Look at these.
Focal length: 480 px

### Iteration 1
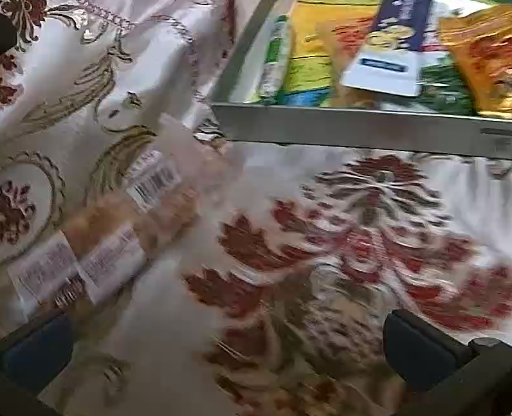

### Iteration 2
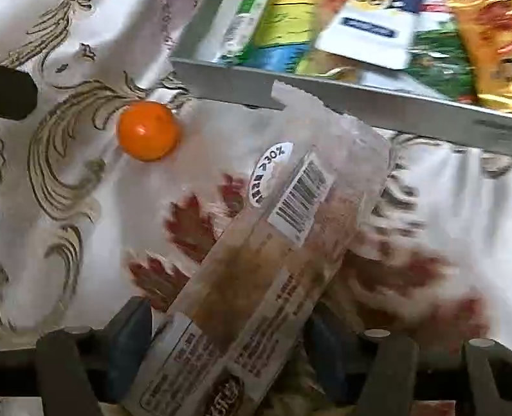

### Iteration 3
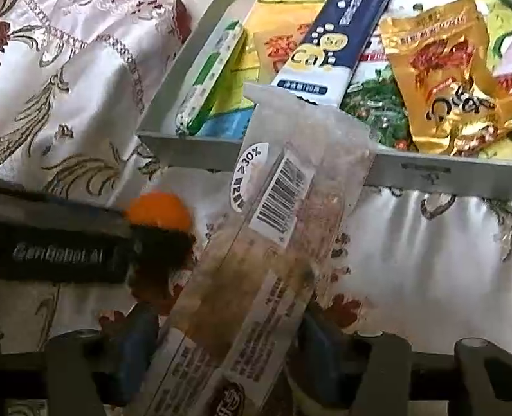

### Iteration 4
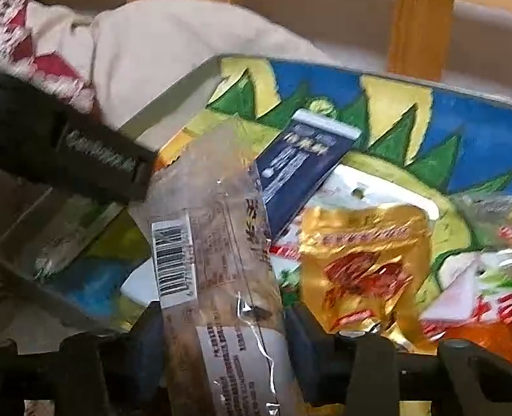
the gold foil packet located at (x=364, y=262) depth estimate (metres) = 0.212
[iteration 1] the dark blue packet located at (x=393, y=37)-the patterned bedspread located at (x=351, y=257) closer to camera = patterned bedspread
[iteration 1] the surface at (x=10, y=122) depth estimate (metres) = 0.311
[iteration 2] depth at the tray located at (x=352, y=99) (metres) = 0.227
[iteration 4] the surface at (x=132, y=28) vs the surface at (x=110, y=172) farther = surface at (x=132, y=28)
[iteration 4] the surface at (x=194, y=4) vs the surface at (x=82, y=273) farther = surface at (x=194, y=4)
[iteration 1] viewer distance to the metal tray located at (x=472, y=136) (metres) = 0.249
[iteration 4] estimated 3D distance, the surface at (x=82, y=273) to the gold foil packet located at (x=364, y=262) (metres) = 0.149
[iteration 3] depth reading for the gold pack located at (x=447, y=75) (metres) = 0.230
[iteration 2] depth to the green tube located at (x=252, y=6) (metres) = 0.262
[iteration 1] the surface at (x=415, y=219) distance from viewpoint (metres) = 0.232
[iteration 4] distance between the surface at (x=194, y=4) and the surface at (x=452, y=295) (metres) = 0.323
